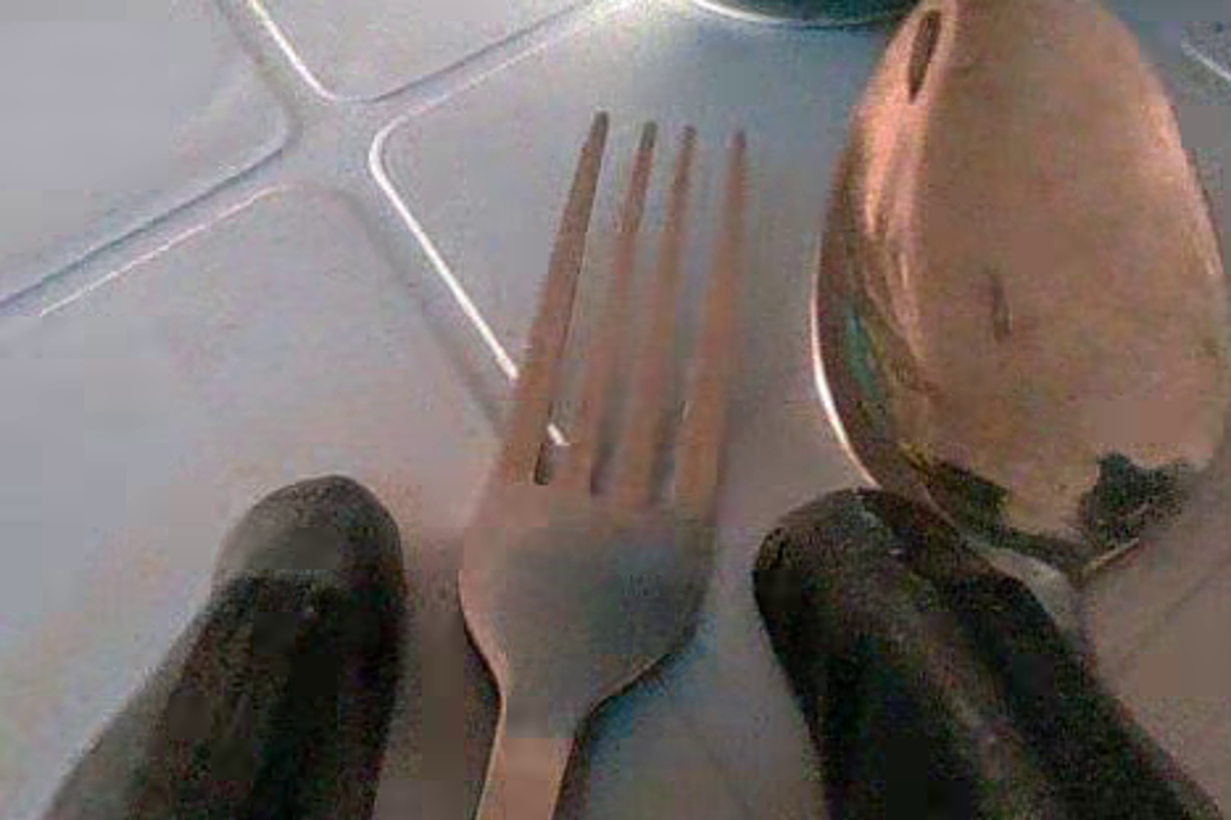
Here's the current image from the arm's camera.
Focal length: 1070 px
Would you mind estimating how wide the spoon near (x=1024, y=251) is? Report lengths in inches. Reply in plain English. A gripper closing on the spoon near (x=1024, y=251) needs an opening of about 1.8 inches.
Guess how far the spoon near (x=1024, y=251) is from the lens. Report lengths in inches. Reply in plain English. Along the camera's viewing axis, the spoon near (x=1024, y=251) is 4.1 inches out.
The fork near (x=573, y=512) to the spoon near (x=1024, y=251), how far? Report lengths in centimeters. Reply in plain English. The actual distance between the fork near (x=573, y=512) and the spoon near (x=1024, y=251) is close to 5.1 centimeters.
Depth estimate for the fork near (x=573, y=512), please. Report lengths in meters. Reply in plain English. The camera sees the fork near (x=573, y=512) at a depth of 0.103 meters.
